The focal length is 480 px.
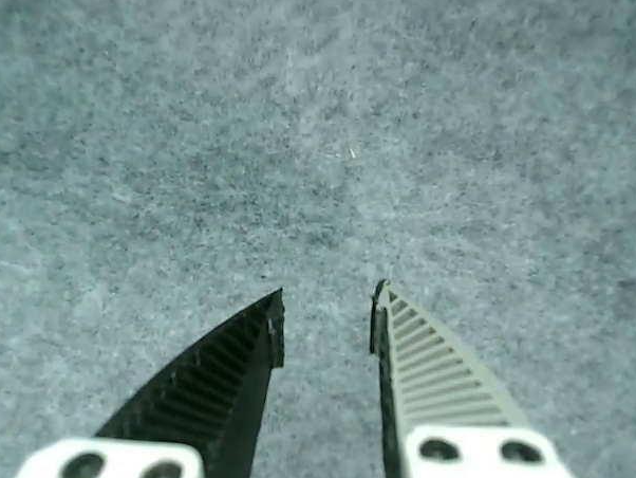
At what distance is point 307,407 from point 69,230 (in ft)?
0.29

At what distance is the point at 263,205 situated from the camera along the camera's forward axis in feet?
0.46

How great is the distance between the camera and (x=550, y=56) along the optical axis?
135 mm

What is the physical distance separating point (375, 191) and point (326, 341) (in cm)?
4.7

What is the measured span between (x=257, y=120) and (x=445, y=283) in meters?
0.07

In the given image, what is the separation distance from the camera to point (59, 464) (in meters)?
0.07

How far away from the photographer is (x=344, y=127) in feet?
0.45

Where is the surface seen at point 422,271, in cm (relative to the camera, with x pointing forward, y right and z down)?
(14.2, 3.1, 1.0)

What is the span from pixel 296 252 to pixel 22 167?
0.08 meters

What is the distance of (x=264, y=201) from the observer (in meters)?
0.14

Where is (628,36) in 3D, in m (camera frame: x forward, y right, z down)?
(0.134, 0.087, -0.057)

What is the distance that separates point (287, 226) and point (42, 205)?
72 mm

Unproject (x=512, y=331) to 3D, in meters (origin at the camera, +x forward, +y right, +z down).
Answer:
(0.145, 0.058, 0.028)

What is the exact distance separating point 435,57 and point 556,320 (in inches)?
3.34

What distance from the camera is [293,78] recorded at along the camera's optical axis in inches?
5.30

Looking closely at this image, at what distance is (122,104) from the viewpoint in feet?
0.44

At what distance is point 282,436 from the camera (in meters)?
0.15

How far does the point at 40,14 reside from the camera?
0.13 meters
